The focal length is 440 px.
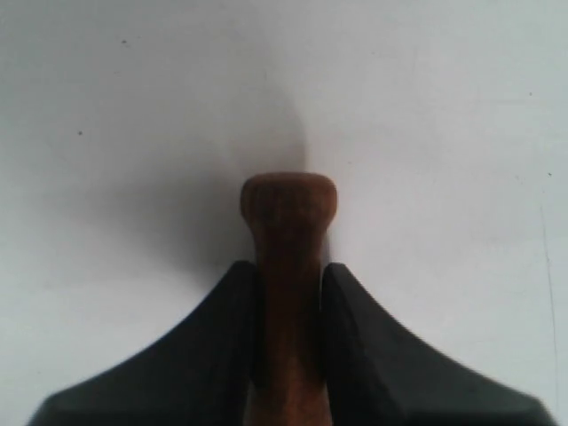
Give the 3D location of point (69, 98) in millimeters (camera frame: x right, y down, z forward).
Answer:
(-56, -25, 116)

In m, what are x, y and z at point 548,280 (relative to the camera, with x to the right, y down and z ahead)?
(0.090, 0.029, 0.150)

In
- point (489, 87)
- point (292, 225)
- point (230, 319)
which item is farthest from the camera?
point (489, 87)

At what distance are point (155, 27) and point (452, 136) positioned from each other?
3.64 inches

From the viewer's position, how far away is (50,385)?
0.410 ft

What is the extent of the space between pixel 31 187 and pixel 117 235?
25 mm

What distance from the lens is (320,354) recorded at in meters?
0.11

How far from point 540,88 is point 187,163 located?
112mm

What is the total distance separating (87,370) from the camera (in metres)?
0.13

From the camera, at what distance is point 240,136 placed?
12.5 centimetres

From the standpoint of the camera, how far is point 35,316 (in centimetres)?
12.2

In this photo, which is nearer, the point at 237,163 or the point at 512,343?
the point at 237,163

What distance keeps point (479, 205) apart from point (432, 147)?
0.03 metres

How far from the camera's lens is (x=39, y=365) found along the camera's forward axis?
12.4cm

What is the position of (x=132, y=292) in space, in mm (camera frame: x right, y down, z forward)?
(-43, 28, 126)

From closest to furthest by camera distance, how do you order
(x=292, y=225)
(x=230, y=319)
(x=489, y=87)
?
1. (x=230, y=319)
2. (x=292, y=225)
3. (x=489, y=87)

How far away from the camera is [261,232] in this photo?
111 mm

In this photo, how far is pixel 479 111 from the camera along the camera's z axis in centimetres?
13.7

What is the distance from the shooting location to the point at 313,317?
112mm

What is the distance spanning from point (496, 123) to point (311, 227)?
0.241 feet

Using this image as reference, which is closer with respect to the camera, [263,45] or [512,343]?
[263,45]

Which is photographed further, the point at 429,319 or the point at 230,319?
the point at 429,319
